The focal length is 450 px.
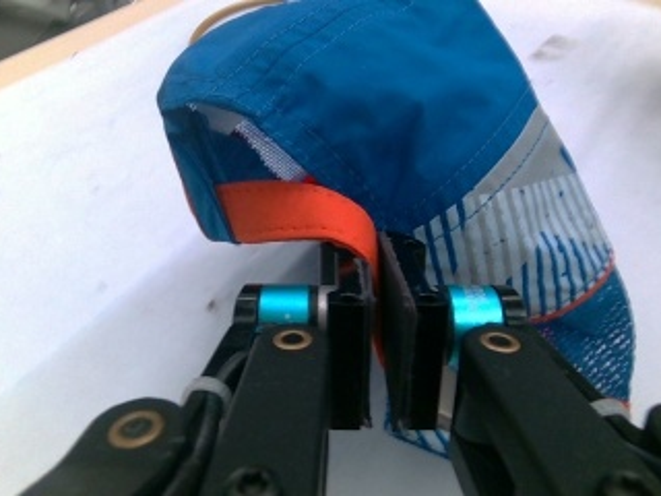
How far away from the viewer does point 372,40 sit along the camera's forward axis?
0.417 feet

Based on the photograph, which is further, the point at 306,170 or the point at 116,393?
the point at 116,393

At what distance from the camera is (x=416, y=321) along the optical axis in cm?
8.2

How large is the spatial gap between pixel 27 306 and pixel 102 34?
10.78 inches

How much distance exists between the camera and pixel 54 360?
19.9 centimetres

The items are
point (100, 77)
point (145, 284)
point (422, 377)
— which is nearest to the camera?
point (422, 377)

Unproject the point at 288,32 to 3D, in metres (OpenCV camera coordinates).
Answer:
(-0.011, -0.056, 0.116)

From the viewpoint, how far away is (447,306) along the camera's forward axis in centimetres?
8.2

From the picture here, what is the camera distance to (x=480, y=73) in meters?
0.144

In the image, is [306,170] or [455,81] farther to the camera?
[455,81]

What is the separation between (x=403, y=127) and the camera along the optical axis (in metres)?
0.136

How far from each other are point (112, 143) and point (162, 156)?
0.036 m

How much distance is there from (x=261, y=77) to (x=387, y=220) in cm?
5.4

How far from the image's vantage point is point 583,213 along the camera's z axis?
0.157 metres

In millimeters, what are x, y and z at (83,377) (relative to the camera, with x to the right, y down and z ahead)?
(-109, 57, 195)

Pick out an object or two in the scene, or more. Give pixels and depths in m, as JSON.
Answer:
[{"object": "cap", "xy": [403, 114], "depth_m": 0.135}]

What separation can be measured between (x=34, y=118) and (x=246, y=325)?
298 mm

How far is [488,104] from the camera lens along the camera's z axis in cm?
14.4
